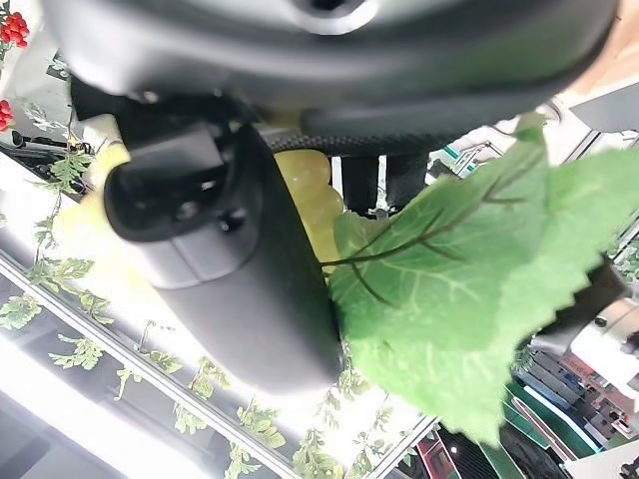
How much distance separates the camera from the spot at pixel x=466, y=322, in millimetres? Just the number. 87
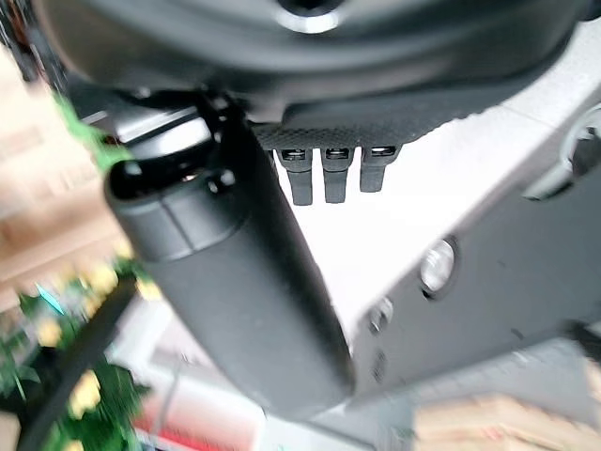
How much distance separates the camera from the spot at pixel x=177, y=30, in millimetres? Just the number. 40
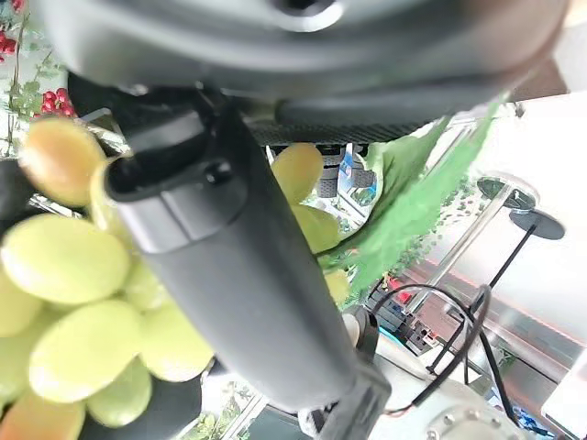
How much distance separates the camera from the spot at pixel x=98, y=84, in millimetres? Just the number. 56
